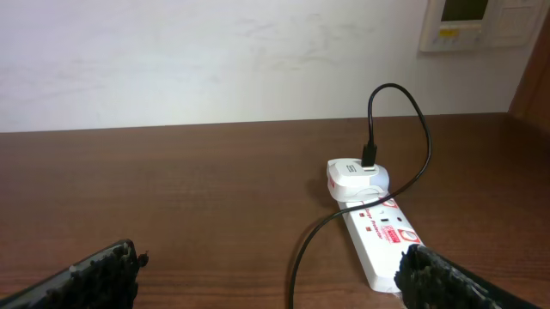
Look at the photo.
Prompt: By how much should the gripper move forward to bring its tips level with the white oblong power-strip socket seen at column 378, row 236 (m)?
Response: Ignoring sideways offset, the white oblong power-strip socket seen at column 378, row 236 is ahead of the fingertips along the gripper's axis by 0.158 m.

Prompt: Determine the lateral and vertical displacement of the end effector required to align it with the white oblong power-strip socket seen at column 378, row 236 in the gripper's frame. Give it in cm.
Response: The sideways and vertical offset from the gripper's axis to the white oblong power-strip socket seen at column 378, row 236 is 11.0 cm to the right and 12.9 cm down.

